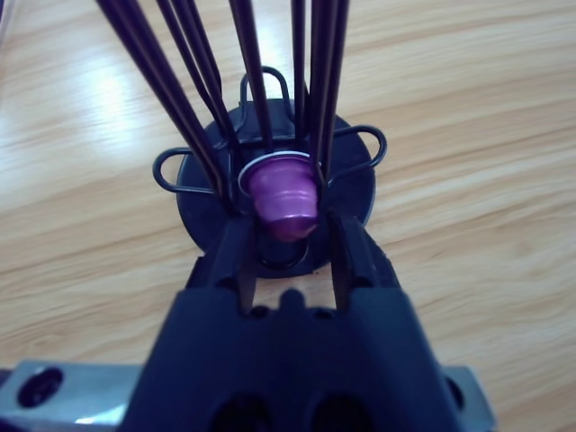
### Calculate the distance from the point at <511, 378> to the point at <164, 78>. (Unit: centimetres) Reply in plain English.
It's about 17.9 cm.

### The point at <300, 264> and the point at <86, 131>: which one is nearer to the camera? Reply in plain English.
The point at <300, 264>, I think.

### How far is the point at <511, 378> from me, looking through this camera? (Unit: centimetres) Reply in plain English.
The depth is 12.1 cm.

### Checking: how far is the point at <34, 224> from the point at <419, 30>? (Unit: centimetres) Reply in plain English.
approx 28.4 cm

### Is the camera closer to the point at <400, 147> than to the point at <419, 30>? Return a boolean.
True

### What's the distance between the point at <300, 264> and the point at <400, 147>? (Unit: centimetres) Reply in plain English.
About 9.5 cm apart.

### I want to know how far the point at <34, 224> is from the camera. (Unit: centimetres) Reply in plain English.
About 15.3 cm from the camera.

